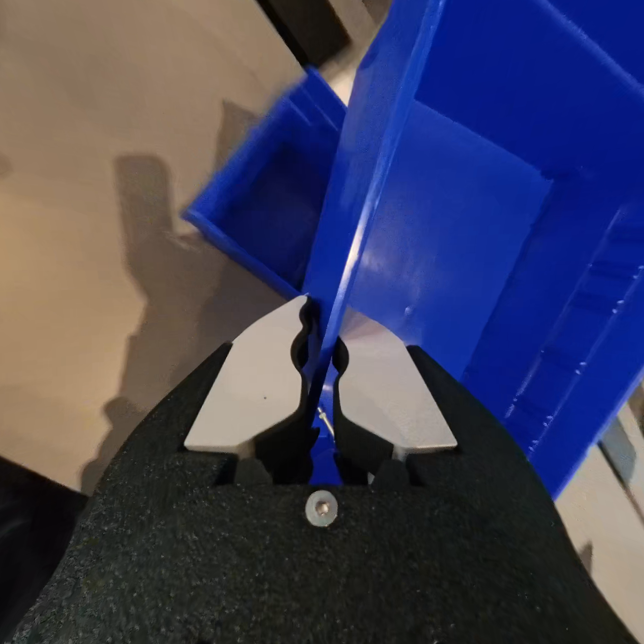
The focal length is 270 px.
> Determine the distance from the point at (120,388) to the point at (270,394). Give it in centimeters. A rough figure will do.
About 32 centimeters.
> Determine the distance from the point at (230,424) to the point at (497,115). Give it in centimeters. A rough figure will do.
About 23 centimeters.
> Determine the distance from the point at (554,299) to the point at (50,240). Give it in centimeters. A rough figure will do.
About 47 centimeters.
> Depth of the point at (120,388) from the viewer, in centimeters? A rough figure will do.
About 30 centimeters.
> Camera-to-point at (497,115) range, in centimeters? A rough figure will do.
About 17 centimeters.
